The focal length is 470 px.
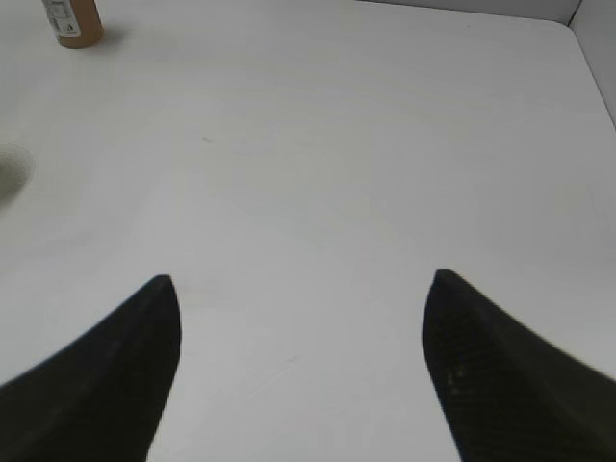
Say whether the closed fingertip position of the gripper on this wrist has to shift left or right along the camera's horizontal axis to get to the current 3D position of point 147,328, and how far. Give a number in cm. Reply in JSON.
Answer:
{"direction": "left", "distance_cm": 3.1}

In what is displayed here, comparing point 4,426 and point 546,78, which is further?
point 546,78

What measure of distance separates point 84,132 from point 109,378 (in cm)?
41.7

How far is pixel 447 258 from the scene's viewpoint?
1.222 feet

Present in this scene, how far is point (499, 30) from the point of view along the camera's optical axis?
56.7 centimetres

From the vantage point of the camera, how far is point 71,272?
35.2 centimetres

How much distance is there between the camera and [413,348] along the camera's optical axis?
0.327 meters

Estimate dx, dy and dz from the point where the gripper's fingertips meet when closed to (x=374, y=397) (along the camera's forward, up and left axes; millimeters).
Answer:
(185, -93, -43)

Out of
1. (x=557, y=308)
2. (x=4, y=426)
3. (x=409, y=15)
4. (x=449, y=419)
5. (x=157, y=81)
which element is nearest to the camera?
(x=4, y=426)

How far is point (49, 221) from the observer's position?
0.379m

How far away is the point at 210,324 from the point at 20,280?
145mm

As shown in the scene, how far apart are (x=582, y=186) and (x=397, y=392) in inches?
10.19

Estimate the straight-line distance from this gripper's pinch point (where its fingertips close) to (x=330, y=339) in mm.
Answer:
217

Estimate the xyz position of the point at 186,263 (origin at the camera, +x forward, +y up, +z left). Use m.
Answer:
(0.361, -0.038, 0.094)

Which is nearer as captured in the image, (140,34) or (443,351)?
(443,351)

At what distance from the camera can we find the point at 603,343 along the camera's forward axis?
335 mm

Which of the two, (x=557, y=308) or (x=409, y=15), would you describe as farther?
(x=409, y=15)

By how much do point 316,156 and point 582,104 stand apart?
28.7cm

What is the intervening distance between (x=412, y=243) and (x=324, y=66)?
236 mm

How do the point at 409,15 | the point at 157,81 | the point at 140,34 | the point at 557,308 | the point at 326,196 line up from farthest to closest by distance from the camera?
the point at 409,15
the point at 140,34
the point at 157,81
the point at 326,196
the point at 557,308

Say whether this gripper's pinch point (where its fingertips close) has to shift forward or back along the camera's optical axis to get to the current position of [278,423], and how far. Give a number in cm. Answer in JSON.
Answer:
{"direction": "forward", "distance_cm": 17.3}

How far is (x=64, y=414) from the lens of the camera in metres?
0.064

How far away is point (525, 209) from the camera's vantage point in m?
0.405

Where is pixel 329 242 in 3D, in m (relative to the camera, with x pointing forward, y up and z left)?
(0.377, -0.023, -0.016)

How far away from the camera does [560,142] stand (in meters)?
0.455

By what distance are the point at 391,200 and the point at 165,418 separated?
238 mm

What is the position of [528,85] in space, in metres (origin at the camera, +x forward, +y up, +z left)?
(0.507, 0.137, -0.233)
